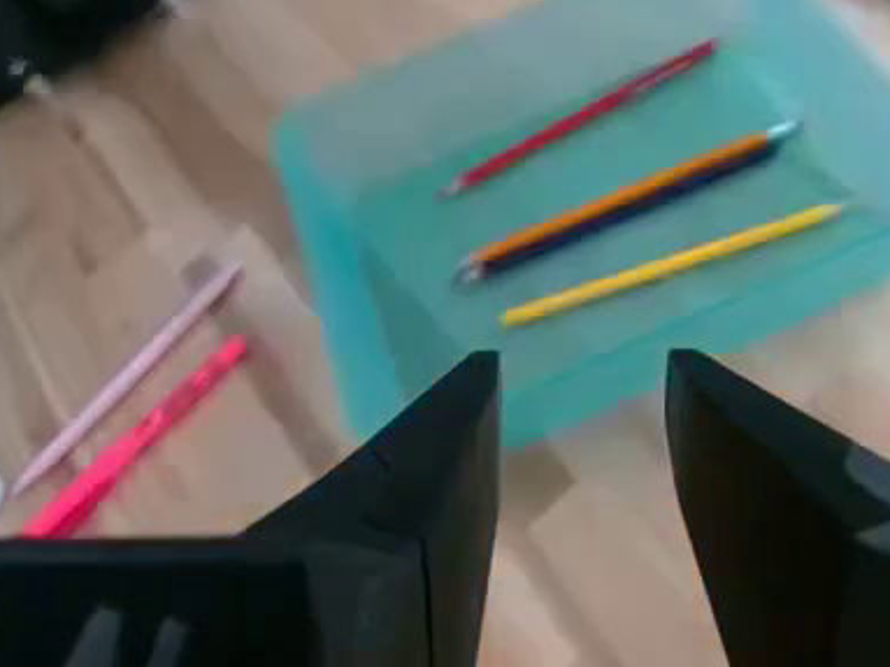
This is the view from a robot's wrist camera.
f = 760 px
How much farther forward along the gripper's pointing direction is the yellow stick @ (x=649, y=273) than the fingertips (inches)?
Approx. 9.2 inches

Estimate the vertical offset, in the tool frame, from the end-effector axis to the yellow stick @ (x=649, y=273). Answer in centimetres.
7.9 centimetres down

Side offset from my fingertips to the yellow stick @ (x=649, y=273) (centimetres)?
4.8 centimetres to the right

